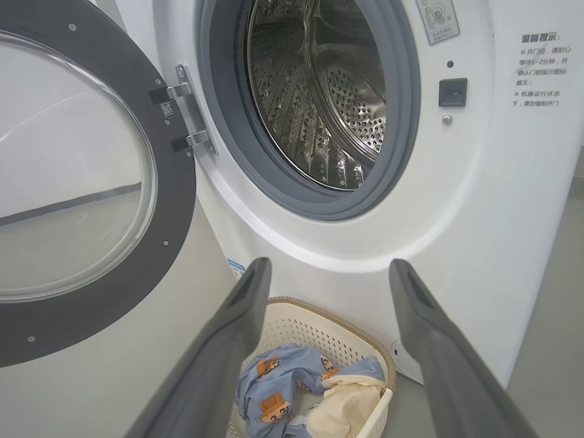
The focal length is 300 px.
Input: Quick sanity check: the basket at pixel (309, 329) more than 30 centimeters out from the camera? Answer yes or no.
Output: Yes
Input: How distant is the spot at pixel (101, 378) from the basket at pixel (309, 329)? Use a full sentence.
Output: Measured point to point, the basket at pixel (309, 329) and the spot at pixel (101, 378) are 46.4 centimeters apart.
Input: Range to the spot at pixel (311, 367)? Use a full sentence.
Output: The range from the camera to the spot at pixel (311, 367) is 46.3 centimeters.
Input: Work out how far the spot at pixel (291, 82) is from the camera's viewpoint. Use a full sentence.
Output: The z-distance from the camera to the spot at pixel (291, 82) is 61.1 centimeters.
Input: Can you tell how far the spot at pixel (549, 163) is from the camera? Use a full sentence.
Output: Looking through the camera, the spot at pixel (549, 163) is about 19.4 centimeters away.
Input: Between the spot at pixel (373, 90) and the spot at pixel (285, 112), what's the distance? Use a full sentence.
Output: Going straight from the spot at pixel (373, 90) to the spot at pixel (285, 112) covers 18.4 centimeters.
